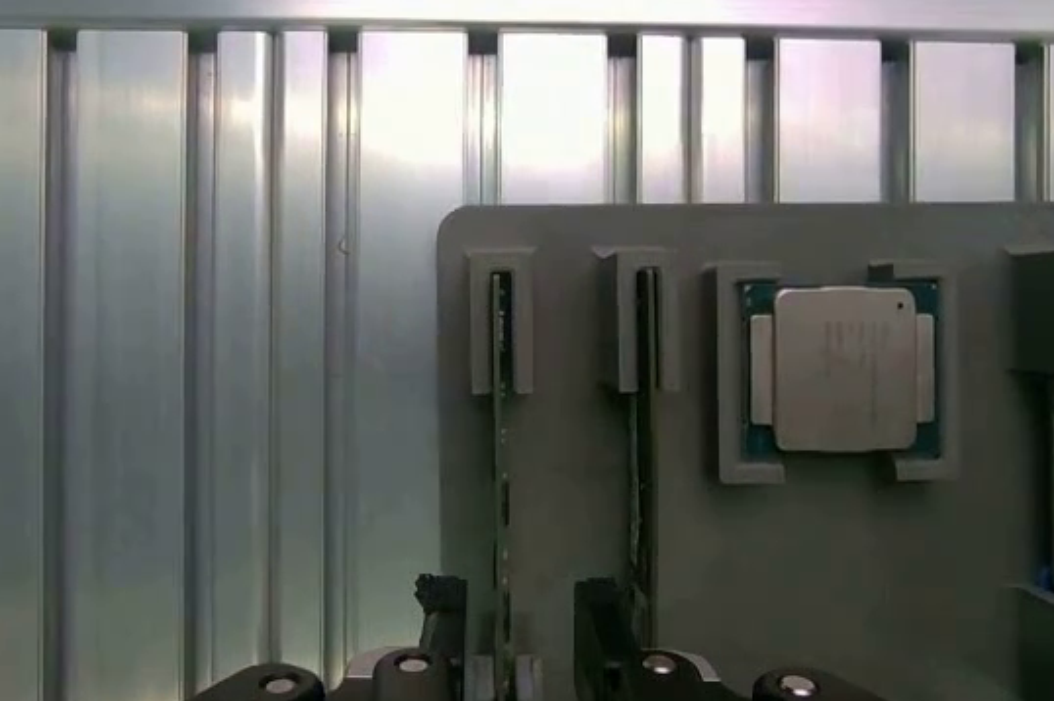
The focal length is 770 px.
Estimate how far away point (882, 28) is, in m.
0.222
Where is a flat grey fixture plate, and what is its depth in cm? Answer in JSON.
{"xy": [802, 598], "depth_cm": 21.2}
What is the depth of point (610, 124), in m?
0.223
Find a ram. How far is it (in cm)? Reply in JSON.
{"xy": [500, 465], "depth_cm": 19.5}
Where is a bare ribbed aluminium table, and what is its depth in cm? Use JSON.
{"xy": [132, 345], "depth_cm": 21.7}
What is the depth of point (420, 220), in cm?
21.8
